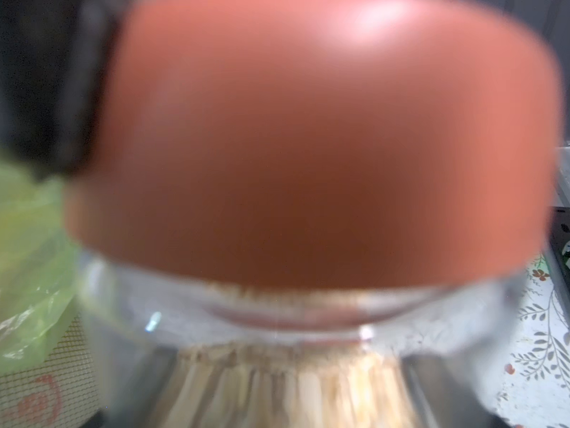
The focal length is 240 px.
Q1. Estimate depth: point column 498, row 351. [centimetres]
A1. Approximately 23.1 centimeters.

Q2. I want to know how far point column 548, row 390 is from the camera. [centimetres]
A2. Approximately 20.0 centimeters.

Q3. So how far away from us is point column 13, row 349 in this picture, in centimetres?
A3. Approximately 13.5 centimeters.

Q4. What's the camera depth reading for point column 343, row 368, in centimetres?
A4. Approximately 6.1 centimeters.

Q5. For this image, is the camera closer to point column 544, row 321 or not, when compared with point column 324, row 383? Write 1 for yes and 0 for no.
A5. 0

Q6. Please verify whether the lens is less than 6 centimeters from point column 9, row 289. Write 1 for yes and 0 for no.
A6. 0

